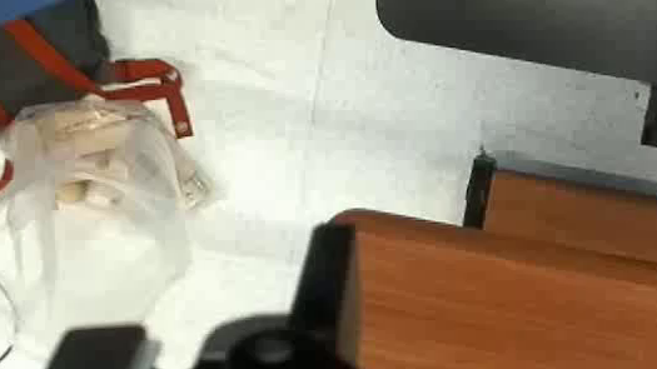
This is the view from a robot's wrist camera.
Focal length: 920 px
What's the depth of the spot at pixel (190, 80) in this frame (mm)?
1231 mm.

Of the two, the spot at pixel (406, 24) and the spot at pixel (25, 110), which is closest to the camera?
The spot at pixel (406, 24).

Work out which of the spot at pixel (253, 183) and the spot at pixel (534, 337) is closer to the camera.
The spot at pixel (534, 337).

